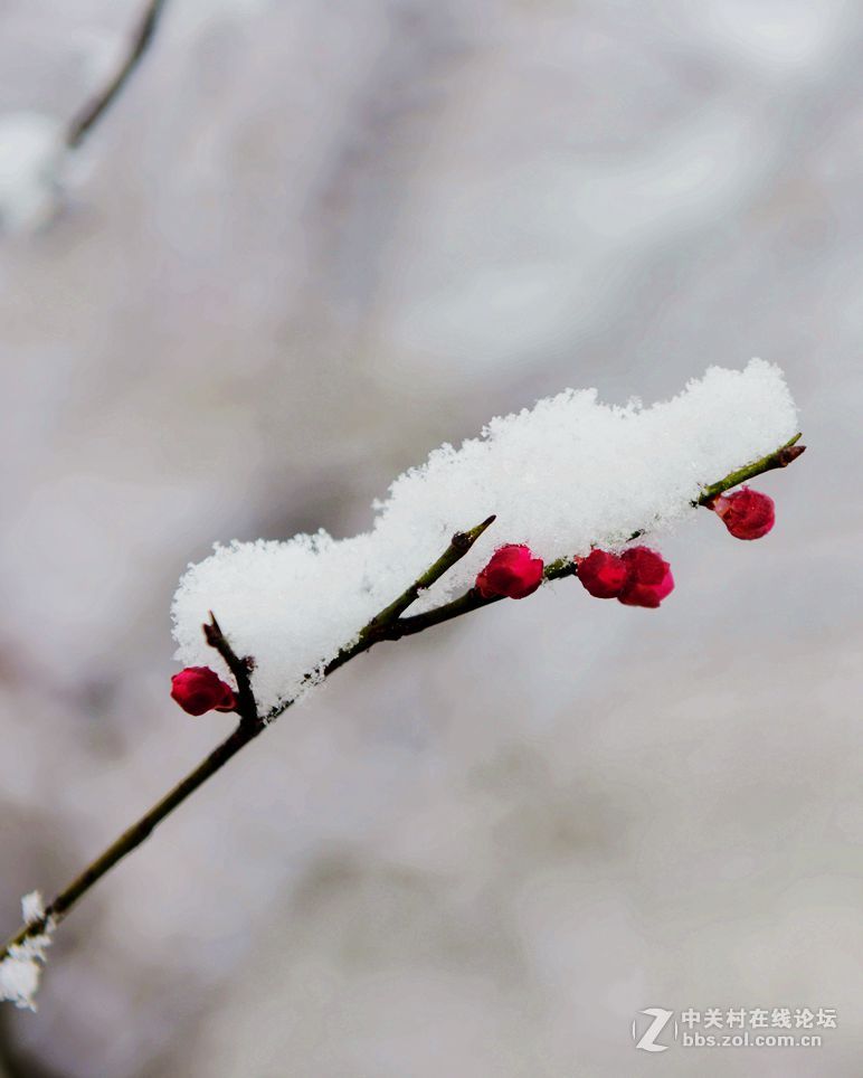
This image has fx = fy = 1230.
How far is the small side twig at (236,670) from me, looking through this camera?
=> ~127 mm
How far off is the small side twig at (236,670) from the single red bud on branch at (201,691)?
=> ~9 mm
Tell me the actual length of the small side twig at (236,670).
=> ~13 mm
